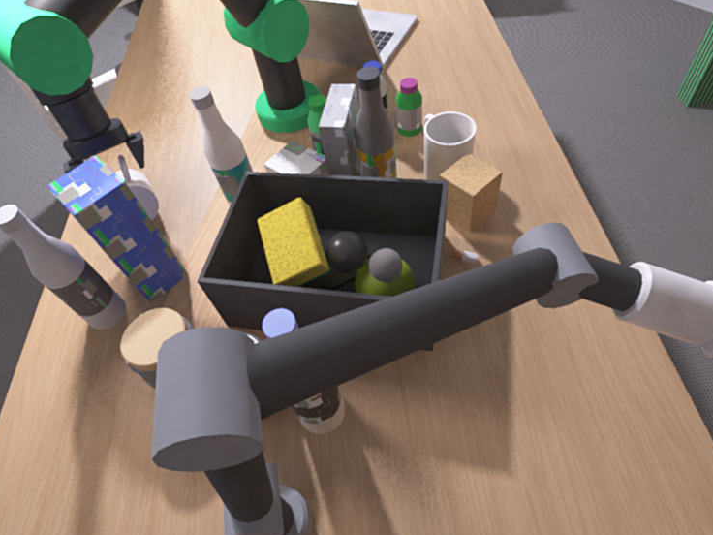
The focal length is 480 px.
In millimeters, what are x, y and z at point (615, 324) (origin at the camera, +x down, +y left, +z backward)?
(75, -342, -648)

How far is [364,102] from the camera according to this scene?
0.67 metres

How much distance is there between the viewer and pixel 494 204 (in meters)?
0.77

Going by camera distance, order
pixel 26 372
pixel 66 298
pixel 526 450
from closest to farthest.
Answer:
1. pixel 526 450
2. pixel 66 298
3. pixel 26 372

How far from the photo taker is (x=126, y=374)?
2.247 ft

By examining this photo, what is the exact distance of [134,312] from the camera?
74.6 centimetres

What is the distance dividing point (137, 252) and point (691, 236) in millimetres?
1572

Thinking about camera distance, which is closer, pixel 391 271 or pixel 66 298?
pixel 391 271

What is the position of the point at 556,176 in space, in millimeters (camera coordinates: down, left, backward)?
(-150, -331, -810)

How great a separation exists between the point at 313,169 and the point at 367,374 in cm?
38.2

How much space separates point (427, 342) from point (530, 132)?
26.68 inches

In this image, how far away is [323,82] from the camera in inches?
41.02

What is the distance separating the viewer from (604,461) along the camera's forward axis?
0.55 m

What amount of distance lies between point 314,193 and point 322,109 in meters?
0.17

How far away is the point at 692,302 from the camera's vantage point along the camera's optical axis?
0.41m

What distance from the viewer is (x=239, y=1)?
0.75 meters

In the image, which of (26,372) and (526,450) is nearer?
(526,450)

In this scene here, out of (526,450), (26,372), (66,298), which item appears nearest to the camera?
(526,450)

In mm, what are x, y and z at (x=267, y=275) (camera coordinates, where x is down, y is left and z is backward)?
(13, 138, -754)

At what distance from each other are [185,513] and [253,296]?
0.27m

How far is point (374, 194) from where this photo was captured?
707 millimetres

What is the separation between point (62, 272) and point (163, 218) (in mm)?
253

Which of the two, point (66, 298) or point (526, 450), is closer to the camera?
point (526, 450)
